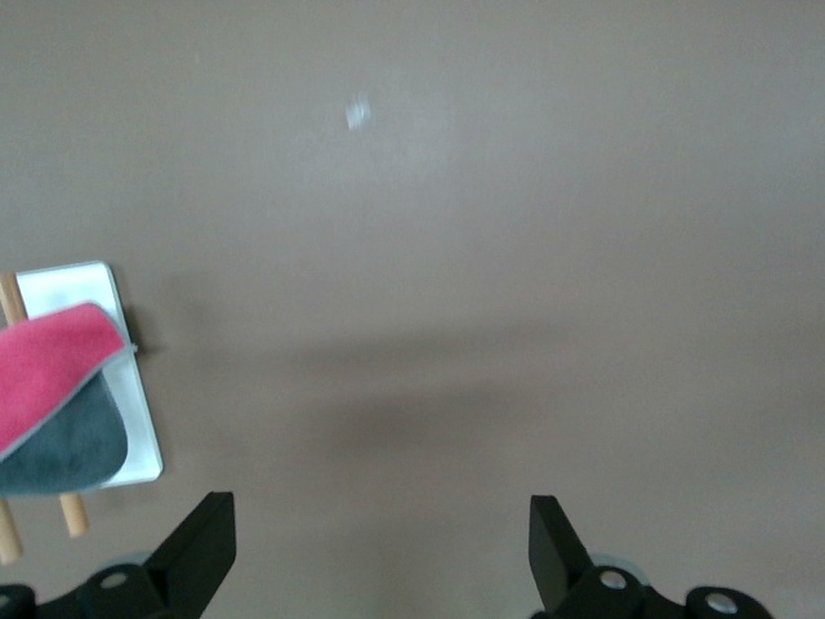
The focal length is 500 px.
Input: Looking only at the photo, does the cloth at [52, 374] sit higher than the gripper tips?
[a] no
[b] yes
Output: [b]
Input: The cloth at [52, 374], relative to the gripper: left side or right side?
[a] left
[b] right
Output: [a]
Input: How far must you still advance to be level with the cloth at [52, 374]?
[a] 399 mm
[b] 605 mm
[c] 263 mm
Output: [c]
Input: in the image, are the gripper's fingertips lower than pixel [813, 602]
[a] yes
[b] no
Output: [b]
